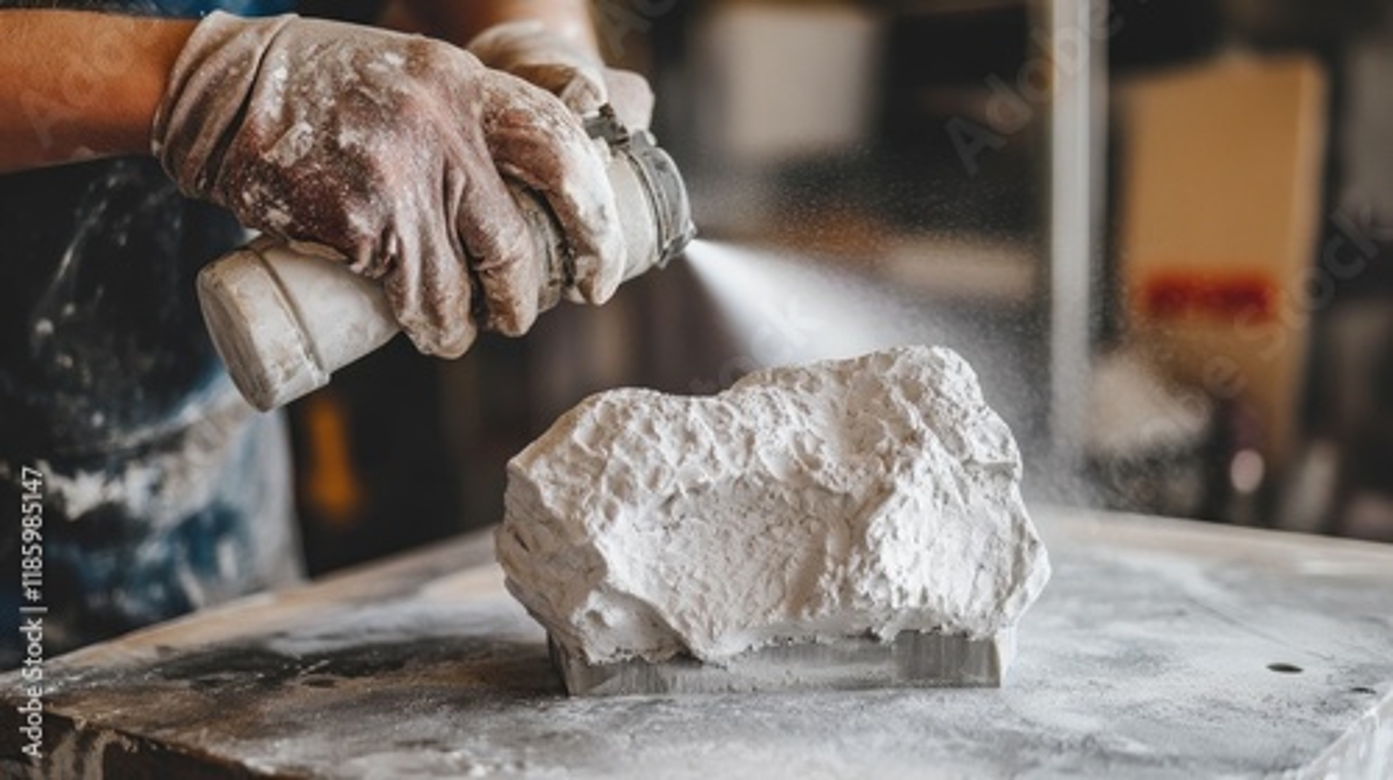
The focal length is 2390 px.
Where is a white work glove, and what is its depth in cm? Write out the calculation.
Pixel: (388, 165)
Edges: (171, 76), (622, 266)
Span in pixels = √((622 − 171)² + (266 − 76)²) = 489 px
True span ≈ 19.2 cm
Depth = focal length × true span ÷ span in pixels = 2390 × 19.2 ÷ 489 = 93.8 cm
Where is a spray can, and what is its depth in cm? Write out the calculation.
Pixel: (355, 316)
Edges: (215, 344), (683, 188)
Span in pixels = √((683 − 215)² + (344 − 188)²) = 493 px
True span ≈ 19.3 cm
Depth = focal length × true span ÷ span in pixels = 2390 × 19.3 ÷ 493 = 93.6 cm
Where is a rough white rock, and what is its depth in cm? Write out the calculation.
Pixel: (775, 511)
Edges: (497, 539), (1015, 488)
Span in pixels = √((1015 − 497)² + (539 − 488)²) = 521 px
True span ≈ 21.1 cm
Depth = focal length × true span ÷ span in pixels = 2390 × 21.1 ÷ 521 = 96.8 cm
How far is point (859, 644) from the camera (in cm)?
97.9
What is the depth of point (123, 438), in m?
1.181
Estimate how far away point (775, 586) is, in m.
0.968
